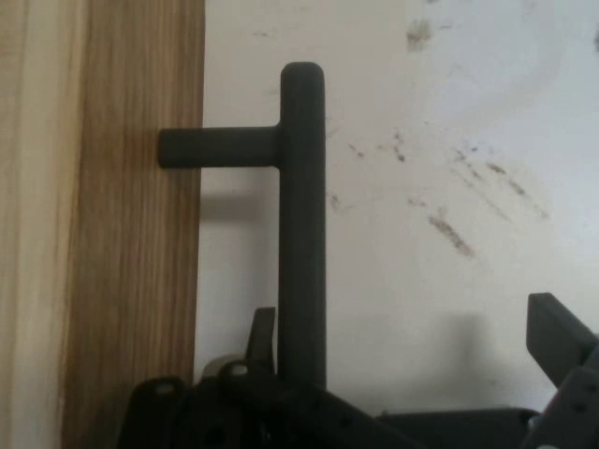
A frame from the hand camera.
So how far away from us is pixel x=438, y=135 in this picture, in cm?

24.9

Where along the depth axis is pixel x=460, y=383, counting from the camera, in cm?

22.9

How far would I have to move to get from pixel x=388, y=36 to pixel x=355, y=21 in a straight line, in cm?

1.8

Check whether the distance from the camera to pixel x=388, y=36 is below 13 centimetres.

no

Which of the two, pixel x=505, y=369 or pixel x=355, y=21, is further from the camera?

pixel x=355, y=21

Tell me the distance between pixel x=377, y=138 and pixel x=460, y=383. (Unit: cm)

10.9

